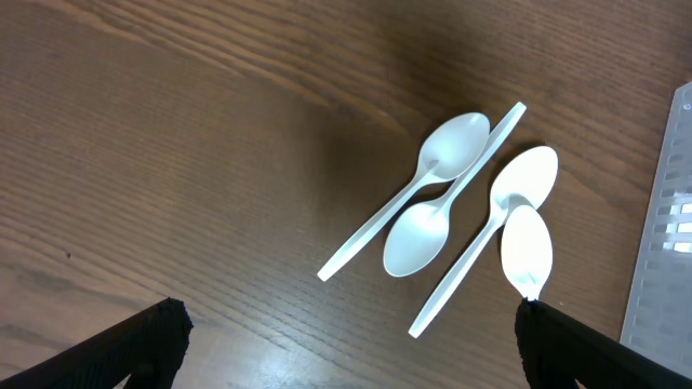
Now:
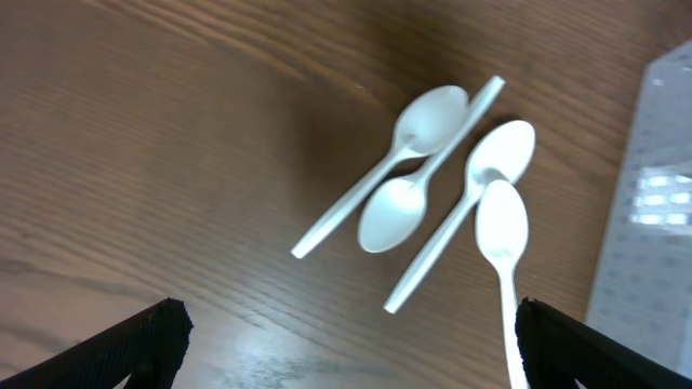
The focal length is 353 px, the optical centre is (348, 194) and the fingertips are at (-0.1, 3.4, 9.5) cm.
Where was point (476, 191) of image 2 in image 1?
[500, 216]
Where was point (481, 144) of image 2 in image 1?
[504, 169]
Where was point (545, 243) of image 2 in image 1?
[572, 269]
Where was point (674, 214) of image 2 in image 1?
out of view
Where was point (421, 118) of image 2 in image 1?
[444, 144]
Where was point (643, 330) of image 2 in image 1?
[680, 363]
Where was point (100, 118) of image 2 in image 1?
[139, 144]
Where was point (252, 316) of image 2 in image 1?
[277, 337]
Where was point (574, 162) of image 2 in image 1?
[601, 187]
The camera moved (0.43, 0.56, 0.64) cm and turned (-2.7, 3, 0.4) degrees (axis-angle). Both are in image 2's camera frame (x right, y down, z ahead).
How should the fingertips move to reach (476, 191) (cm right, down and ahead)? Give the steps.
Match in image 1: (500, 216)
Lens distortion: small
With the camera's turn undone = (500, 216) rotated by (2.7, -3, -0.4) degrees = (478, 198)
Parallax in y = 198 − 191 = 7 px, too small to triangulate
Depth by eye ≈ 25.7 cm
Right of the camera = (x − centre x) × depth ÷ focal length = (476 − 348) × 25.7 ÷ 353 = 9.3 cm
Down from the camera = (y − centre y) × depth ÷ focal length = (191 − 194) × 25.7 ÷ 353 = -0.2 cm
Offset = (right, down, depth) − fingertips = (9.3, -0.2, 25.7) − (-0.1, 3.4, 9.5) = (9.4, -3.6, 16.2) cm
Would closing now pinch that exact spot? no
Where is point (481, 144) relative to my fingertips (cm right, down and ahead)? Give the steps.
Match in image 1: (504, 169)
Lens distortion: small
With the camera's turn undone = (504, 169) rotated by (2.7, -3, -0.4) degrees = (483, 152)
Parallax in y = 152 − 144 = 8 px, too small to triangulate
Depth by eye ≈ 25.6 cm
Right of the camera = (x − centre x) × depth ÷ focal length = (481 − 348) × 25.6 ÷ 353 = 9.6 cm
Down from the camera = (y − centre y) × depth ÷ focal length = (144 − 194) × 25.6 ÷ 353 = -3.6 cm
Offset = (right, down, depth) − fingertips = (9.6, -3.6, 25.6) − (-0.1, 3.4, 9.5) = (9.7, -7.0, 16.1) cm
Would closing now pinch that exact spot? no
